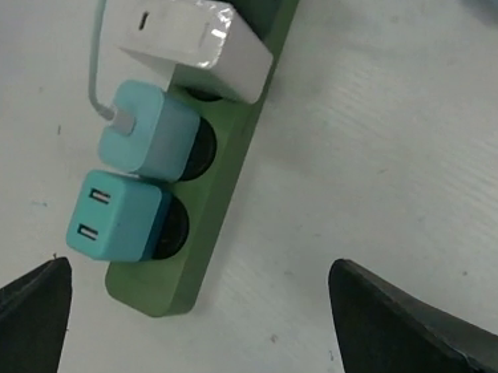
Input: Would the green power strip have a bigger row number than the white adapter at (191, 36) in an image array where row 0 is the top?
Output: Yes
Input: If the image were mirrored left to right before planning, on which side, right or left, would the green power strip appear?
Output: Right
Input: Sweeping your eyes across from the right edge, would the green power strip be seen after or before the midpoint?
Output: After
